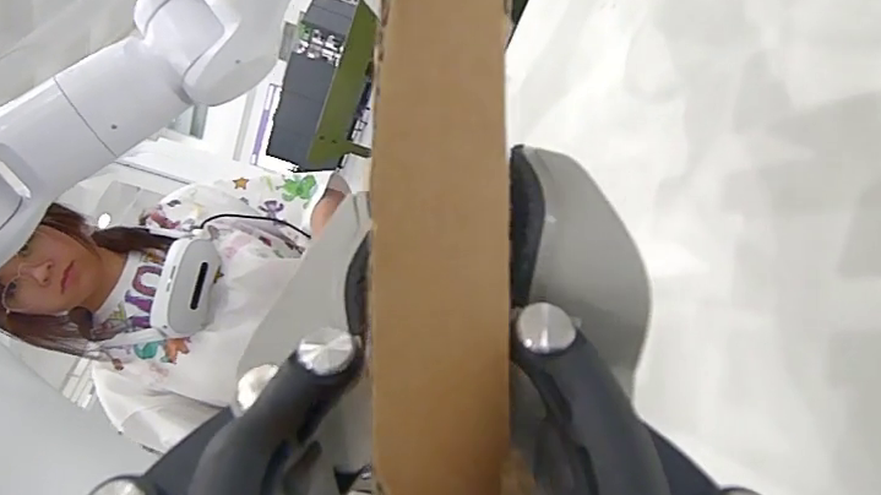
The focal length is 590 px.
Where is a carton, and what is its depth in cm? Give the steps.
Pixel: (439, 132)
Edges: (371, 162), (506, 162)
Size in pixels = 506 - 371 = 135 px
True size ≈ 2.1 cm
Distance = focal length · true size / size in pixels = 590 · 2.1 / 135 = 9.2 cm
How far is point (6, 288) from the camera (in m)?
0.756
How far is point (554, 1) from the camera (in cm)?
57.6
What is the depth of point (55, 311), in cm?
81.0
